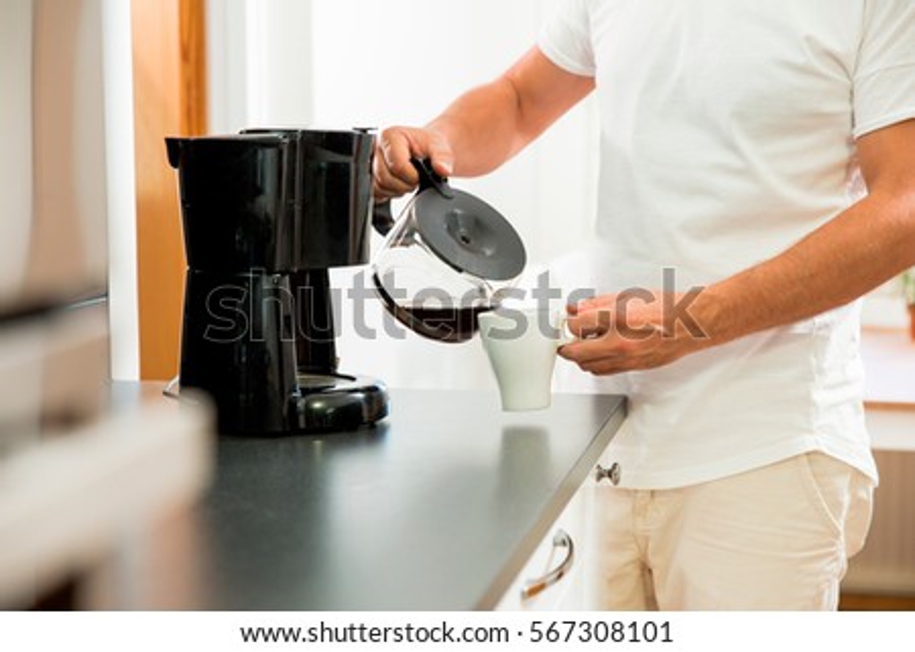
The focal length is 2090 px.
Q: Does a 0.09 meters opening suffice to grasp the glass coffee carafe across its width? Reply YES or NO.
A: NO.
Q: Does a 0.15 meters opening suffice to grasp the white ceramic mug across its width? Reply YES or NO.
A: YES.
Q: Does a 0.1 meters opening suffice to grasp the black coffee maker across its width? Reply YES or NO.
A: NO.
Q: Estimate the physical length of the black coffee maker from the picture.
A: 0.30 meters.
